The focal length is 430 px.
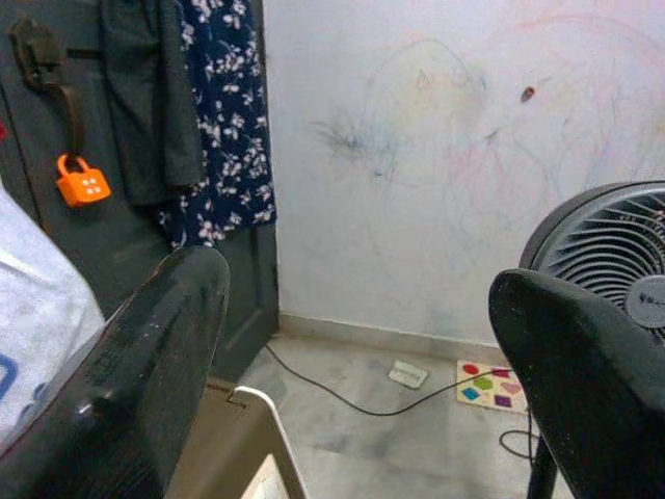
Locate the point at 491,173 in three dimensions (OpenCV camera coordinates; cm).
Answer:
(42.3, -20.5, 113.2)

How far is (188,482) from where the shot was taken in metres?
0.227

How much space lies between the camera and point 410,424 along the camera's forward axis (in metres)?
1.084

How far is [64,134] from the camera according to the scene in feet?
2.045

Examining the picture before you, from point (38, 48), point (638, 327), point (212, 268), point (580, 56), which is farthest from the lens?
point (580, 56)

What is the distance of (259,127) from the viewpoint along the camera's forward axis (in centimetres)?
100.9

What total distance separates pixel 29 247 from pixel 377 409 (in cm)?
100.5

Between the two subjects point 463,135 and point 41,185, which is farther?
point 463,135

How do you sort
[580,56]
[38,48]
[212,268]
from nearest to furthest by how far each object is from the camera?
1. [212,268]
2. [38,48]
3. [580,56]

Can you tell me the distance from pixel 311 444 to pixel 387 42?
1031 millimetres

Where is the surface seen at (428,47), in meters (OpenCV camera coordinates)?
(0.238, -0.512, 1.065)

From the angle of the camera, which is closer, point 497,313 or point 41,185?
point 497,313

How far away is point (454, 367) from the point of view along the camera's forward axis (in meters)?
1.286

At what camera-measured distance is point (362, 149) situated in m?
1.200

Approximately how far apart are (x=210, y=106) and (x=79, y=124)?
303 millimetres

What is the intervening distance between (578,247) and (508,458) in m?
0.733

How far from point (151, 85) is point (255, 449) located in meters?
0.631

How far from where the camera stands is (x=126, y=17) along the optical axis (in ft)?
2.101

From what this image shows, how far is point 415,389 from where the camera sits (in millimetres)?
1199

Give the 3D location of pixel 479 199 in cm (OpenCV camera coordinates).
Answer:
(40.0, -13.8, 116.4)

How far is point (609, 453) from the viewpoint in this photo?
0.207 feet

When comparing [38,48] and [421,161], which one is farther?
[421,161]

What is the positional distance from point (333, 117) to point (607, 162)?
2.366 feet
